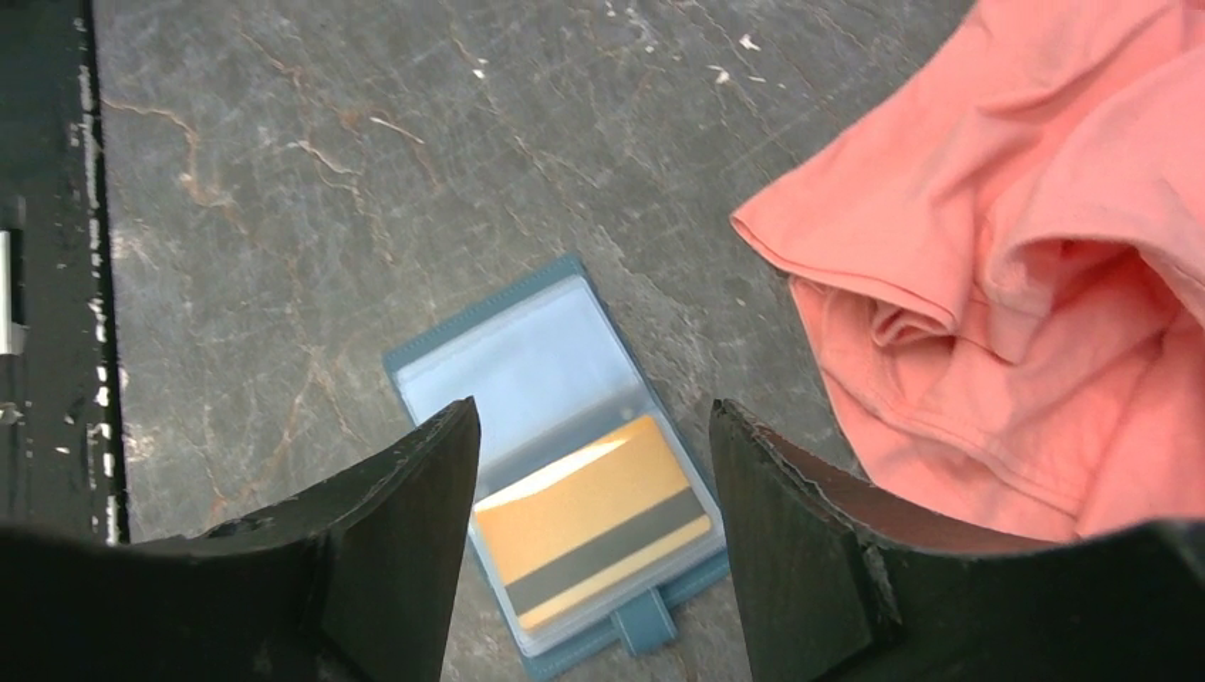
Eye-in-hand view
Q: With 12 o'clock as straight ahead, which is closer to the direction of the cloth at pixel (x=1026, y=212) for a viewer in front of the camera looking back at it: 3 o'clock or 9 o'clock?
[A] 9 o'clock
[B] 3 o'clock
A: A
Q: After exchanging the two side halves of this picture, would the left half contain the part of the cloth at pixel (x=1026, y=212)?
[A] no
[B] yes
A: B
